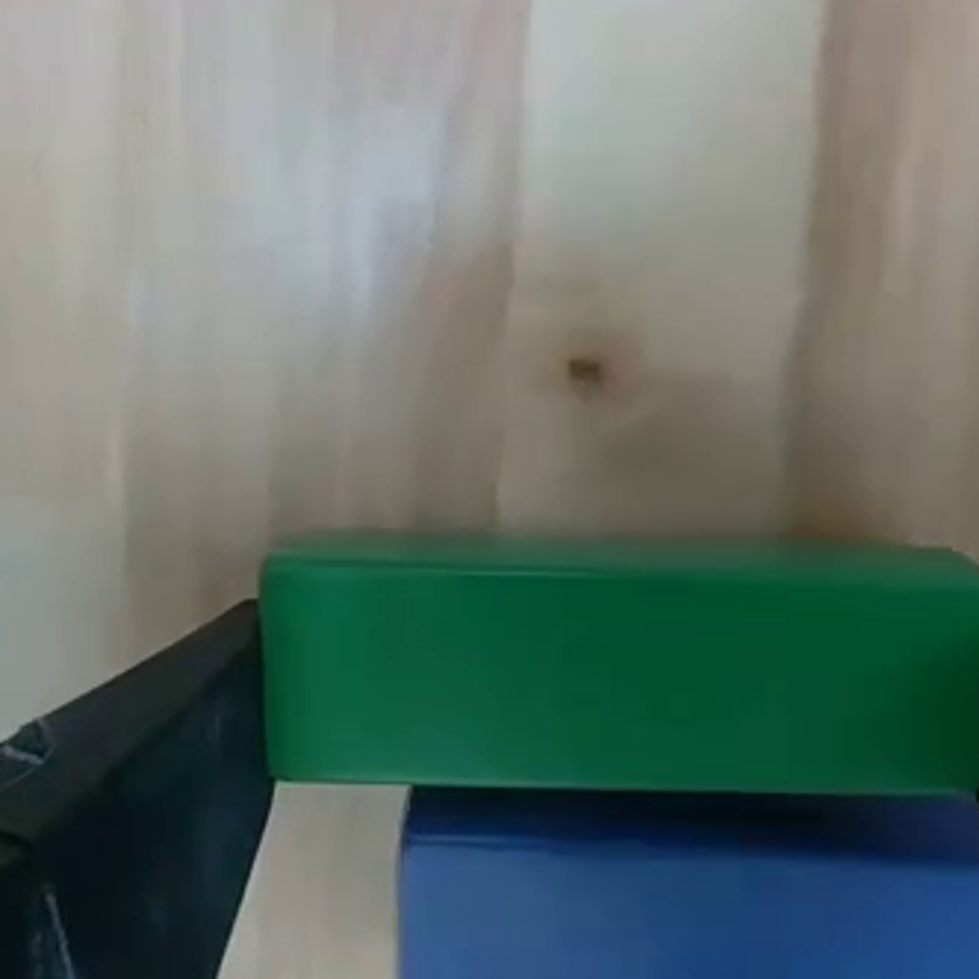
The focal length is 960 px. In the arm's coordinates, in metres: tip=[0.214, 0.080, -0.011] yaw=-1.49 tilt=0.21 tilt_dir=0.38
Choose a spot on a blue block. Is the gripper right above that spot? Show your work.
Blue block: at (715, 903)
Spot straight below the gripper: (638, 648)
Offset right in the image: about 0.008 m
Offset up in the image: about -0.022 m
Image right, in the arm's axes = (cos(yaw), sin(yaw)) = (cos(-1.49), sin(-1.49)) = (0.081, -0.997)
Image up, in the arm's axes = (-sin(yaw), cos(yaw)) = (0.997, 0.081)
Move = offset right * image right + offset up * image up = 0.008 * (0.081, -0.997) + (-0.022) * (0.997, 0.081) = (-0.021, -0.010) m
Goal = tip + move = (0.214, 0.080) + (-0.021, -0.010) = (0.193, 0.070) m
Length of the move = sqrt((-0.021)^2 + (-0.010)^2) = 0.023 m
Lined up (within 0.02 m)? 0.023 >= 0.02, so no
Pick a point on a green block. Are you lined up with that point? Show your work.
Green block: at (629, 664)
Spot straight below the gripper: (638, 648)
Offset right in the image: about -0.002 m
Offset up in the image: about 0.004 m
Image right, in the arm's axes = (cos(yaw), sin(yaw)) = (cos(-1.49), sin(-1.49)) = (0.081, -0.997)
Image up, in the arm's axes = (-sin(yaw), cos(yaw)) = (0.997, 0.081)
Move = offset right * image right + offset up * image up = -0.002 * (0.081, -0.997) + 0.004 * (0.997, 0.081) = (0.004, 0.002) m
Goal = tip + move = (0.214, 0.080) + (0.004, 0.002) = (0.218, 0.082) m
Length of the move = sqrt(0.004^2 + 0.002^2) = 0.004 m
Lined up (within 0.02 m)? 0.004 < 0.02, so yes
